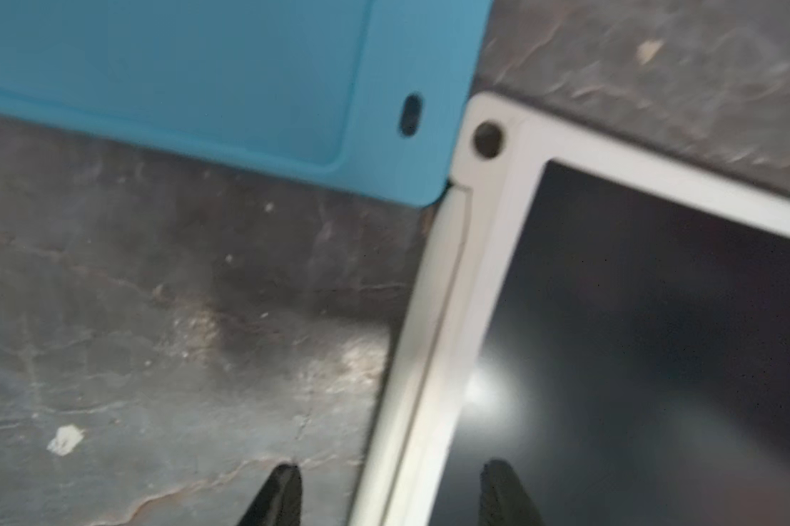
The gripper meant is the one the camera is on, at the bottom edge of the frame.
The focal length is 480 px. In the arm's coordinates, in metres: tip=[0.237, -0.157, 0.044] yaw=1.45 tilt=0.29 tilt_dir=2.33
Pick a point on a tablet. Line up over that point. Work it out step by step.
Tablet: pixel (764, 389)
Where the gripper would land: (362, 397)
Offset right in the image ≈ 0.124 m
Offset up in the image ≈ -0.009 m
Image right, in the arm's axes = (cos(yaw), sin(yaw)) = (cos(1.45), sin(1.45)) = (0.121, 0.993)
Image up, in the arm's axes = (-sin(yaw), cos(yaw)) = (-0.993, 0.121)
Move = offset right × image right + offset up × image up = 0.124 × (0.121, 0.993) + (-0.009) × (-0.993, 0.121) = (0.024, 0.122) m
Goal = tip + move = (0.237, -0.157) + (0.024, 0.122) = (0.261, -0.035) m
Distance to move = √(0.024² + 0.122²) = 0.124 m
Lined up before moving (within 0.02 m)? 0.124 ≥ 0.02, so no
